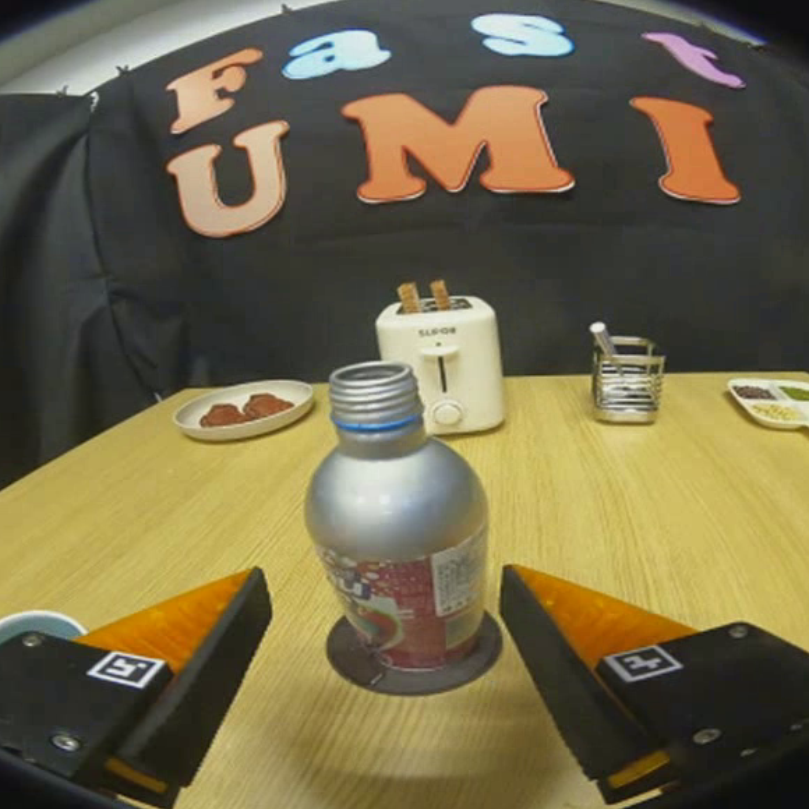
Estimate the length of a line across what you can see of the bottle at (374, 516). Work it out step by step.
Physical size: about 6.8 cm
Edges: (307, 516), (487, 516)
Size in the image = 487 - 307 = 180 px
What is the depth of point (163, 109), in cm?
70.1
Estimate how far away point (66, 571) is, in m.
0.29
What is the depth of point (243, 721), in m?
0.17
